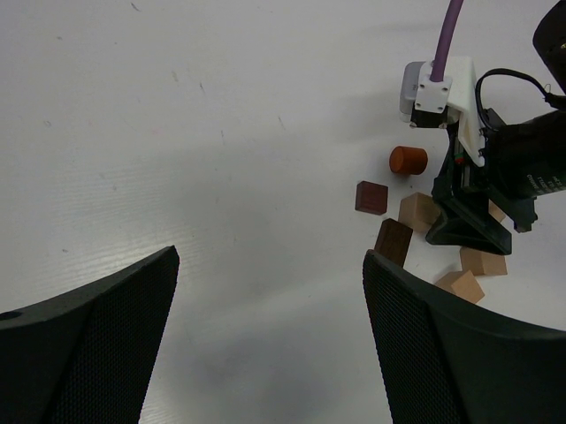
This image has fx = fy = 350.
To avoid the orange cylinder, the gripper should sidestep left.
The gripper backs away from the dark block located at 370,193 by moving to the left.
